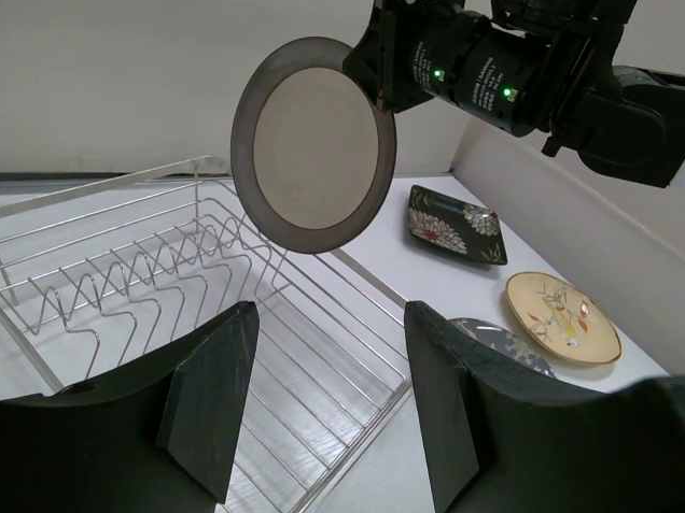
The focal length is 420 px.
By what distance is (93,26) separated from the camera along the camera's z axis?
52.4 centimetres

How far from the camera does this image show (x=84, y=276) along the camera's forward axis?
49.8 centimetres

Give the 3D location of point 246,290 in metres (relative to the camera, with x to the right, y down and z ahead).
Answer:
(-0.127, 0.045, 0.554)

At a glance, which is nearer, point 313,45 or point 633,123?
point 633,123

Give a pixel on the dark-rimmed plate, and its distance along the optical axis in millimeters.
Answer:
[312,143], 445 millimeters

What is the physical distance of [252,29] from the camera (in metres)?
0.621

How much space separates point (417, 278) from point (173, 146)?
0.448 metres

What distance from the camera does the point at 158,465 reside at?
2.86 inches

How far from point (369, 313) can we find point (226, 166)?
0.377m

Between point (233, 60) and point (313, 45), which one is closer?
point (313, 45)

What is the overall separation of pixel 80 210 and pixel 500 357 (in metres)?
0.632

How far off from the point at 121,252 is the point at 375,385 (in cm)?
36.5

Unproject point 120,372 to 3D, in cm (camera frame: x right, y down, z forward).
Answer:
(-4.5, 2.3, 8.4)

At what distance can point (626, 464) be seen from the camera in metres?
0.037

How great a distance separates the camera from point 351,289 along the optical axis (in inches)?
24.38

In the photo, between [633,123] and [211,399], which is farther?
[633,123]

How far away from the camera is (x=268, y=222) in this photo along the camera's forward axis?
0.488 meters

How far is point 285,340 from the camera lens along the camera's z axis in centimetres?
51.3
